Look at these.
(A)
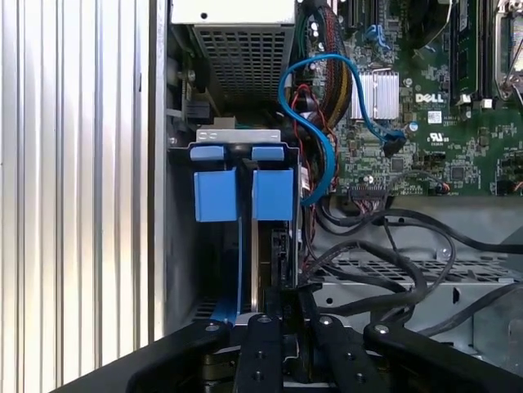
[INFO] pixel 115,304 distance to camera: 322 mm
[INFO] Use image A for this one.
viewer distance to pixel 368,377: 81 mm
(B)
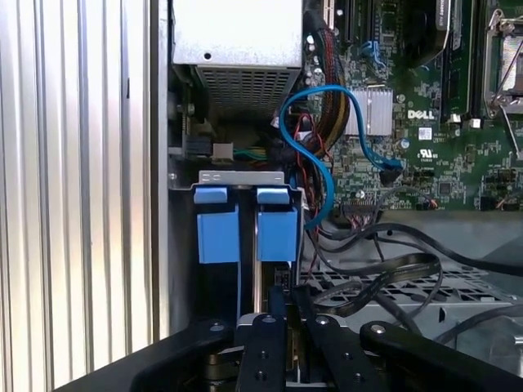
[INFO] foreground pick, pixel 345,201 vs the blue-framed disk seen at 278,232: the blue-framed disk seen at 278,232
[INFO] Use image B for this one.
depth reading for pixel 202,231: 168 mm
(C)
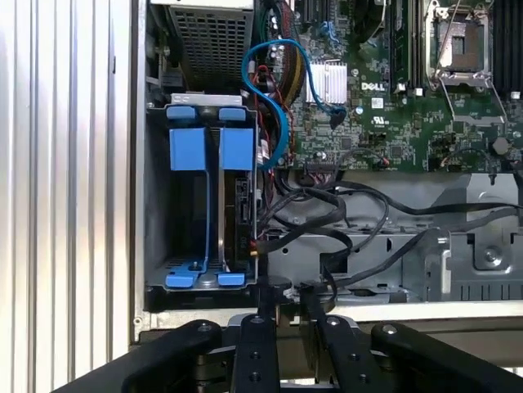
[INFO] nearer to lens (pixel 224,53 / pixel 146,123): pixel 146,123
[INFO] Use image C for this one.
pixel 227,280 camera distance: 199 mm
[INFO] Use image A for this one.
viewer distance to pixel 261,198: 168 mm
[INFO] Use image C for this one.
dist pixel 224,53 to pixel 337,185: 171 mm
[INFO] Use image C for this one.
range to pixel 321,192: 328 mm
